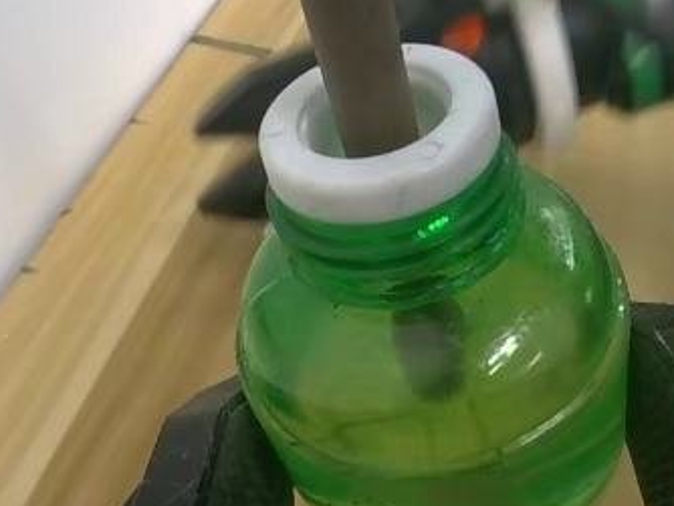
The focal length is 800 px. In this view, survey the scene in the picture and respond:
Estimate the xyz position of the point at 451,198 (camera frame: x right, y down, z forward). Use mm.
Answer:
(10, -5, 69)

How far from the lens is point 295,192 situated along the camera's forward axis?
70mm

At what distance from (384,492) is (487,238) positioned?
28 mm

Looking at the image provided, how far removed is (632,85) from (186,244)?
16.9cm

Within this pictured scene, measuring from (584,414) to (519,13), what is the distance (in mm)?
160

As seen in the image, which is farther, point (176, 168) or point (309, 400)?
point (176, 168)

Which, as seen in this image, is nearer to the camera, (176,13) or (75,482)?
(75,482)

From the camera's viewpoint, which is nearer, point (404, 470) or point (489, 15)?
point (404, 470)

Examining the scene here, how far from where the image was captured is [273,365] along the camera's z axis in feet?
0.270

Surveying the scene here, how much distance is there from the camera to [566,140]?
231mm

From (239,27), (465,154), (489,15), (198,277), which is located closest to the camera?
(465,154)

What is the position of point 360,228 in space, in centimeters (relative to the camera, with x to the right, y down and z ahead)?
(0.2, -0.2, 7.0)

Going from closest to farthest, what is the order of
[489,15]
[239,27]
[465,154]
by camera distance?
[465,154] → [489,15] → [239,27]

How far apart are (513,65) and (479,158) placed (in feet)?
0.529

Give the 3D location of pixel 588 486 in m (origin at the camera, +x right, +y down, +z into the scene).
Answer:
(0.028, 0.026, 0.085)

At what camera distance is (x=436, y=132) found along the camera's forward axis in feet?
0.230

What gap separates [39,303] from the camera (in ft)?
0.953

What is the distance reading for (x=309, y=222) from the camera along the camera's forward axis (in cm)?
7.2

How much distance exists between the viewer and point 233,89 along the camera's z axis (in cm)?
25.0

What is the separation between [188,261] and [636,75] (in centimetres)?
16.9

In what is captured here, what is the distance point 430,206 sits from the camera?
69mm

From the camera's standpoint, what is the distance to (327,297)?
0.256 feet
